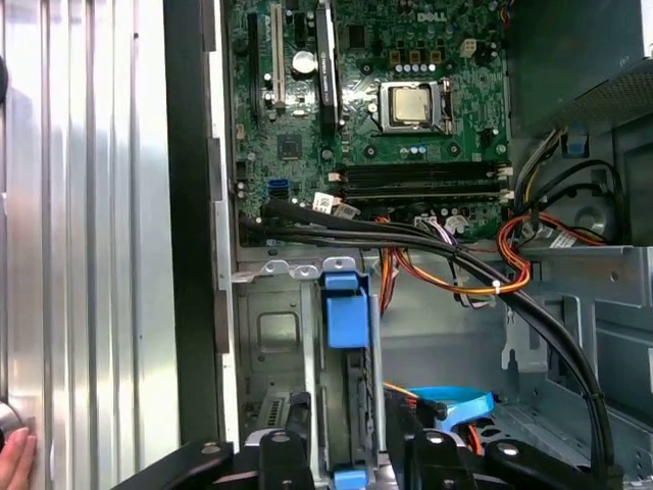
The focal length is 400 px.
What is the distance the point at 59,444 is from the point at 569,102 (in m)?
0.507

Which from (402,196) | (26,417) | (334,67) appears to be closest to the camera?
(334,67)

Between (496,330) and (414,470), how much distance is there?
313 mm

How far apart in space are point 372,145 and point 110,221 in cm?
24.5

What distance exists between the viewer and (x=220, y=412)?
19.6 centimetres

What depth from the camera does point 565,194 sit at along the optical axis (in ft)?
1.220

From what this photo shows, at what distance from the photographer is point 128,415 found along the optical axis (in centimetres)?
36.1

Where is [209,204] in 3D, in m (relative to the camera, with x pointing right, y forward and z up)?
(-0.057, 0.197, 0.022)

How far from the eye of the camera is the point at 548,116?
322 millimetres

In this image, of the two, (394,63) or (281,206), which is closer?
(281,206)

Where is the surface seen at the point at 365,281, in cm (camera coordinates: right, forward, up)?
(2.1, 22.2, -1.7)

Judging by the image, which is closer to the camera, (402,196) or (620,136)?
(402,196)

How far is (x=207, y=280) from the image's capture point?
0.195 meters

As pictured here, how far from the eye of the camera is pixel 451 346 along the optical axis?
37.3cm

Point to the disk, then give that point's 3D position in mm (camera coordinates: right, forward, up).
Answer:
(357, 408), at (17, 218, -86)

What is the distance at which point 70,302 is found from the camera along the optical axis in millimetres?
360

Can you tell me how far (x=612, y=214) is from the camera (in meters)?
0.370

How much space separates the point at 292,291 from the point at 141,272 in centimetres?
13.8
